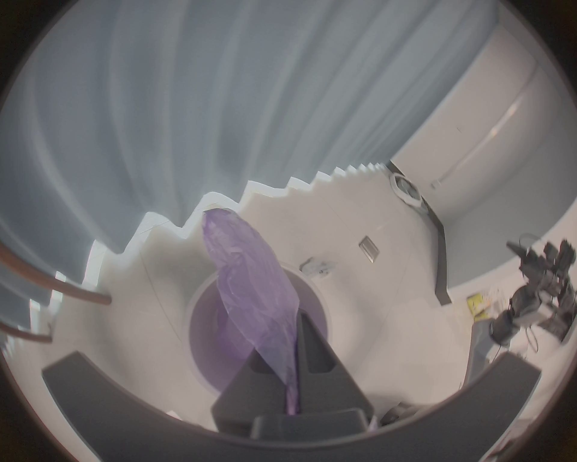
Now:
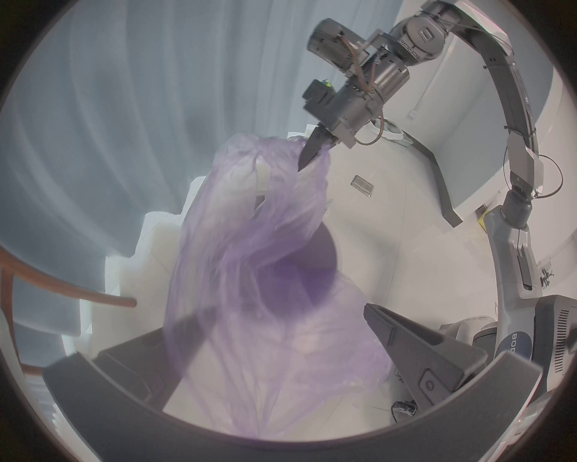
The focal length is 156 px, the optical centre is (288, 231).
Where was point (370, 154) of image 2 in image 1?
[386, 214]
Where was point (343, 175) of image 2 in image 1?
[355, 233]
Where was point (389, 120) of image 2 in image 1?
[412, 183]
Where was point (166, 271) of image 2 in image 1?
[150, 281]
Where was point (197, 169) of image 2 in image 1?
[214, 186]
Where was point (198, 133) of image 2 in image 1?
[227, 152]
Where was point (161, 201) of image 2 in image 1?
[166, 209]
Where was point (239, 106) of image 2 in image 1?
[278, 136]
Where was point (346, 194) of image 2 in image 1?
[351, 254]
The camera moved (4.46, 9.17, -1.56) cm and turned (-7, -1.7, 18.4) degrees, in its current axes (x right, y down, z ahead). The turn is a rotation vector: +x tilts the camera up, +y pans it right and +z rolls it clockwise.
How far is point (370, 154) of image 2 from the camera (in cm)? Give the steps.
Match in image 1: (386, 214)
Lens distortion: too large to triangulate
Depth ≈ 92.8 cm
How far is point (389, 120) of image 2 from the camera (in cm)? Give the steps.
Match in image 1: (412, 183)
Lens distortion: too large to triangulate
Depth ≈ 122.2 cm
